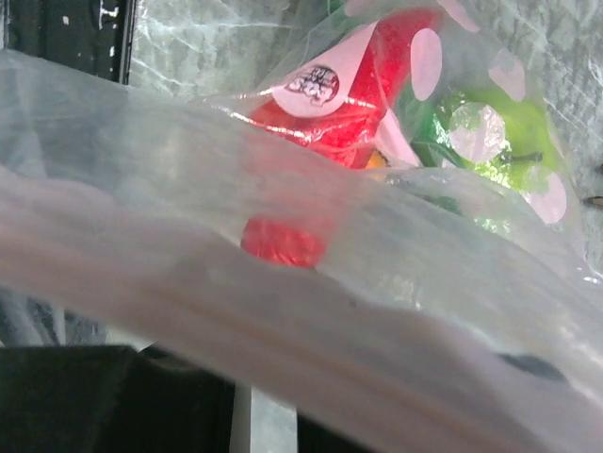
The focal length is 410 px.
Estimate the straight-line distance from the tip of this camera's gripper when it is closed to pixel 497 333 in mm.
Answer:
179

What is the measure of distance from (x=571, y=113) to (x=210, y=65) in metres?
0.253

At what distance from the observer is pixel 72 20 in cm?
23.7

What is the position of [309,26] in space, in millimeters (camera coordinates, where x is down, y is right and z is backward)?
(-125, 5, -255)

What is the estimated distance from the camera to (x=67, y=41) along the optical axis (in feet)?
0.786

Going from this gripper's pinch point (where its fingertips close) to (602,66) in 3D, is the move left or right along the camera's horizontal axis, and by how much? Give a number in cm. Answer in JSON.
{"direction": "right", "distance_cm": 21.8}

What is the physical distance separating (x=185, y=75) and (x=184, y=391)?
244mm

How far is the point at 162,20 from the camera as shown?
0.244 m

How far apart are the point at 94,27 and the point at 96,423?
0.269 m

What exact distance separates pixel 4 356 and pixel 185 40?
0.253 meters

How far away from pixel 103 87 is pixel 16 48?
0.051 m

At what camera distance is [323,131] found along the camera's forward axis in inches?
5.37

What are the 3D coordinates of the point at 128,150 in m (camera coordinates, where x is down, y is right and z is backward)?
(-0.047, -0.107, -0.250)

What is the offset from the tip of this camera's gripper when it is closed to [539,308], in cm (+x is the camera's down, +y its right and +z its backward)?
(3.7, 16.8, -12.6)

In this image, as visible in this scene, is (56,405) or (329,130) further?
(329,130)

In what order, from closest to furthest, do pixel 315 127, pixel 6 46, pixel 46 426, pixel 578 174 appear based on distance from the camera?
pixel 46 426, pixel 315 127, pixel 6 46, pixel 578 174

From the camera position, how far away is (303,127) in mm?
136

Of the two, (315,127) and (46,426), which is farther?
(315,127)

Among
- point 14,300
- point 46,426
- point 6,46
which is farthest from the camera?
point 14,300

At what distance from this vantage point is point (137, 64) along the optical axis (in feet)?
0.817

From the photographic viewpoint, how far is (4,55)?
23.5 cm

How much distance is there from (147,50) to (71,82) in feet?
0.167

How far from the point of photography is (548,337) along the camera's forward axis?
276 mm

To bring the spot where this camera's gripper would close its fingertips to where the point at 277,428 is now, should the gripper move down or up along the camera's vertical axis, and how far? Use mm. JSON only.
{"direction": "down", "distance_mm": 149}

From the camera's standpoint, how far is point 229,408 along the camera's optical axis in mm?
71

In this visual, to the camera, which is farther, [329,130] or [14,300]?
[14,300]

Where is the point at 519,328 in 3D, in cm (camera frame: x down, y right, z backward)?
(6.6, 14.2, -26.7)
